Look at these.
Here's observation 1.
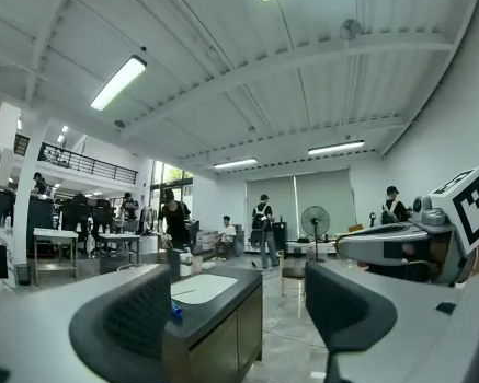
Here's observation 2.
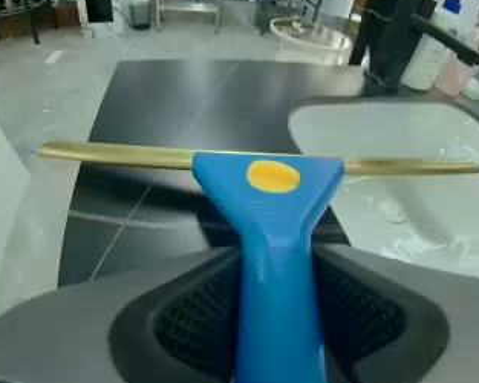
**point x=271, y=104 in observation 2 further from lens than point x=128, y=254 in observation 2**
Yep.

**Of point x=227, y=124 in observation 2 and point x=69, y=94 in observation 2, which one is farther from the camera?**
Point x=69, y=94 in observation 2.

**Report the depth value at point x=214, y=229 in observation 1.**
Approx. 614 cm.

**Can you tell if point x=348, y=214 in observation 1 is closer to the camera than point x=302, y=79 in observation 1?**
Nope.

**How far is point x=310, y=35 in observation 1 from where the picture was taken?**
Approx. 130 cm.

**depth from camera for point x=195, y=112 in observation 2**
Approx. 25 cm.

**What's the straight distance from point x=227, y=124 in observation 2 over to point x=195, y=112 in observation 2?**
Approx. 4 cm.

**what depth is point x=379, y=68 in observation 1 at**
Approx. 152 cm.

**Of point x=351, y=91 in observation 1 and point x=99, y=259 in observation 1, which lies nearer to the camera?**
Point x=351, y=91 in observation 1.

